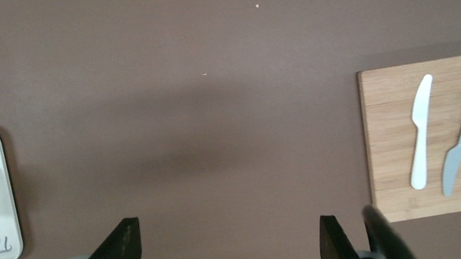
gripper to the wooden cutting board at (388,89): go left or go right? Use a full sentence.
Horizontally, the wooden cutting board at (388,89) is offset from the gripper to the right.
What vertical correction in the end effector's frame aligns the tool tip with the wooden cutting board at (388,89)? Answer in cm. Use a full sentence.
The TCP, moving up or down in the tool frame to center on the wooden cutting board at (388,89), needs to go 5.6 cm up.
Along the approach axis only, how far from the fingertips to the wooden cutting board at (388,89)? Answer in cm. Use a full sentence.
In the pointing direction, the distance still to close between the jaws and the wooden cutting board at (388,89) is 29.6 cm.
